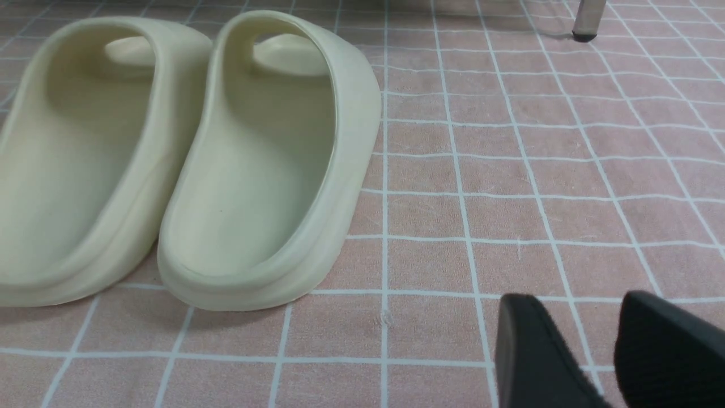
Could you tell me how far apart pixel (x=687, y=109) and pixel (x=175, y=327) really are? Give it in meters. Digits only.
0.427
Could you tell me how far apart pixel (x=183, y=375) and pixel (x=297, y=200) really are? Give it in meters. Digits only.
0.117
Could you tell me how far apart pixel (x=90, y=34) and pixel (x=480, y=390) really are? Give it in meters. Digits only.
0.321
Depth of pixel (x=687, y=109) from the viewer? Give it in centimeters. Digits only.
43.1
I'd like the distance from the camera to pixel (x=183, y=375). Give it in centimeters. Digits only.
26.7
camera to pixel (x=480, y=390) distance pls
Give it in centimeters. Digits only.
25.5
